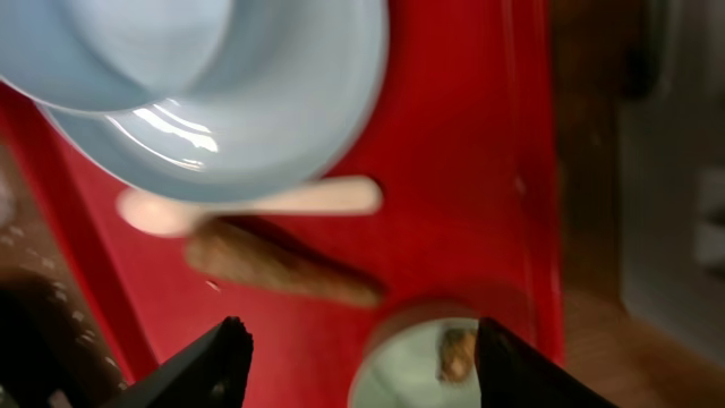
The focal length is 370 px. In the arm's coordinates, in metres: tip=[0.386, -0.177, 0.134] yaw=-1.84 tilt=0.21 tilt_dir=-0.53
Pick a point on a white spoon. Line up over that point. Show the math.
White spoon: at (338, 196)
Going straight down, the gripper lands at: (349, 203)
Error right in the image ≈ -0.007 m
Error up in the image ≈ 0.004 m
Image right, in the arm's axes = (cos(yaw), sin(yaw)) = (cos(-1.84), sin(-1.84)) = (-0.266, -0.964)
Image up, in the arm's axes = (-sin(yaw), cos(yaw)) = (0.964, -0.266)
Move = error right × image right + error up × image up = -0.007 × (-0.266, -0.964) + 0.004 × (0.964, -0.266) = (0.006, 0.006) m
Goal = tip + move = (0.386, -0.177) + (0.006, 0.006) = (0.392, -0.171) m
Length of the move = √(0.006² + 0.006²) = 0.008 m
Already lined up (within 0.02 m)? 0.008 < 0.02, so yes
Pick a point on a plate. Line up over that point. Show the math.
Plate: at (232, 141)
Going straight down, the gripper lands at: (349, 203)
Error right in the image ≈ -0.069 m
Error up in the image ≈ 0.038 m
Image right, in the arm's axes = (cos(yaw), sin(yaw)) = (cos(-1.84), sin(-1.84)) = (-0.266, -0.964)
Image up, in the arm's axes = (-sin(yaw), cos(yaw)) = (0.964, -0.266)
Move = error right × image right + error up × image up = -0.069 × (-0.266, -0.964) + 0.038 × (0.964, -0.266) = (0.055, 0.056) m
Goal = tip + move = (0.386, -0.177) + (0.055, 0.056) = (0.441, -0.121) m
Length of the move = √(0.055² + 0.056²) = 0.078 m
Already lined up (within 0.02 m)? 0.078 ≥ 0.02, so no
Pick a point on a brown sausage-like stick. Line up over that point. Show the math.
Brown sausage-like stick: at (230, 254)
Going straight down, the gripper lands at: (349, 203)
Error right in the image ≈ -0.068 m
Error up in the image ≈ -0.023 m
Image right, in the arm's axes = (cos(yaw), sin(yaw)) = (cos(-1.84), sin(-1.84)) = (-0.266, -0.964)
Image up, in the arm's axes = (-sin(yaw), cos(yaw)) = (0.964, -0.266)
Move = error right × image right + error up × image up = -0.068 × (-0.266, -0.964) + (-0.023) × (0.964, -0.266) = (-0.004, 0.072) m
Goal = tip + move = (0.386, -0.177) + (-0.004, 0.072) = (0.382, -0.105) m
Length of the move = √((-0.004)² + 0.072²) = 0.072 m
Already lined up (within 0.02 m)? 0.072 ≥ 0.02, so no
